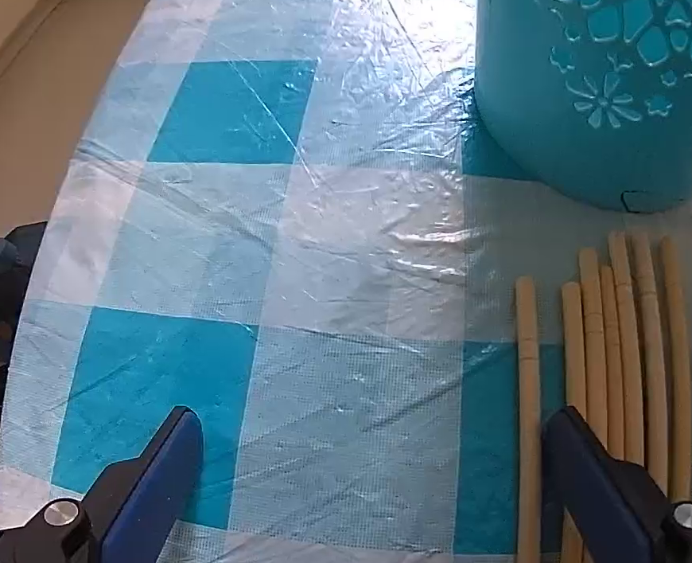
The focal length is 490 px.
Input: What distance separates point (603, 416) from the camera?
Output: The depth is 111 millimeters.
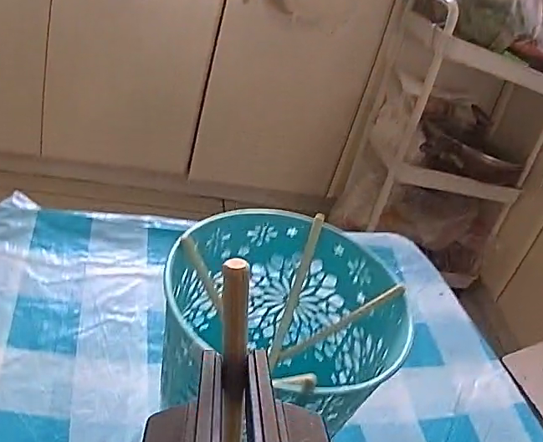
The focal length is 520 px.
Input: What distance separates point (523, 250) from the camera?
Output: The depth is 1118 millimeters.
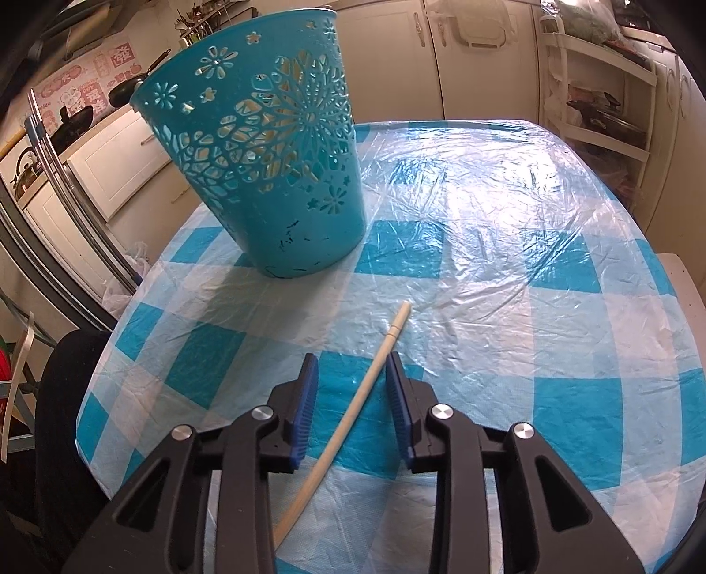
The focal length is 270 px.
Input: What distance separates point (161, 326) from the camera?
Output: The depth is 191 millimeters.
